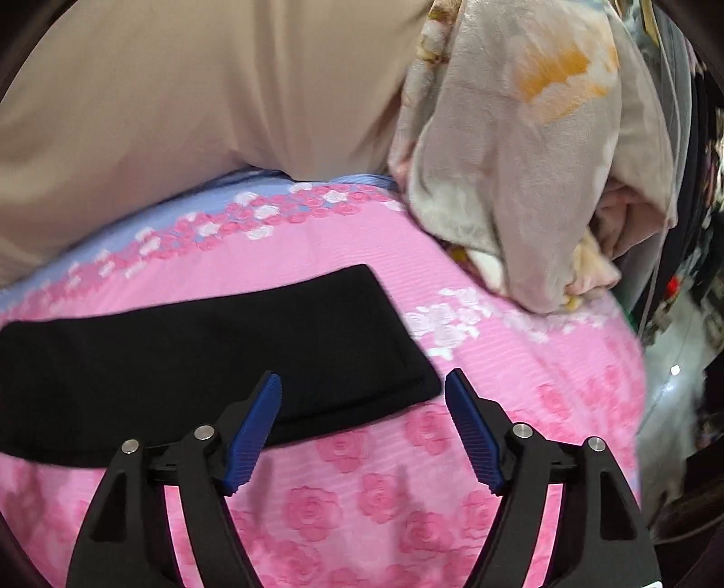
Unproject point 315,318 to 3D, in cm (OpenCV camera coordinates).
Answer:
(-3.8, 1.2, 22.4)

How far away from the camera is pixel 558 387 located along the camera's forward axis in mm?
181

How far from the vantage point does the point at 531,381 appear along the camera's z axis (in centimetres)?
18.6

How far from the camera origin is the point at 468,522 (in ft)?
0.39

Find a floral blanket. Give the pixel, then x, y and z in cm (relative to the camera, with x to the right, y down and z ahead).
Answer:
(521, 181), at (17.9, -13.9, 26.0)

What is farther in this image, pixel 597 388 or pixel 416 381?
pixel 597 388

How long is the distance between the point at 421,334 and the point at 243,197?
14.68 inches

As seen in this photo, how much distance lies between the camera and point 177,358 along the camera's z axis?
0.19 metres

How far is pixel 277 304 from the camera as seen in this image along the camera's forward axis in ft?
0.77

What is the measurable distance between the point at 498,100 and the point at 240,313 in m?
0.36

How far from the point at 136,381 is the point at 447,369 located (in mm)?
254

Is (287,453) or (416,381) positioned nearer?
(287,453)

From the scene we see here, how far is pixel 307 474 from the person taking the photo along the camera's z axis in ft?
0.47

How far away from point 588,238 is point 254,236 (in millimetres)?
465

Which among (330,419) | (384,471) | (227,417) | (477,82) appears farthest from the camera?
(477,82)

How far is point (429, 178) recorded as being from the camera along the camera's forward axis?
1.132 ft

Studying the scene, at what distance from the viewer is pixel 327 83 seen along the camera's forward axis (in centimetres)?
31.9

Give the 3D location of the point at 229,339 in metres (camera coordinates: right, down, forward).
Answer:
(-0.107, 0.029, 0.206)
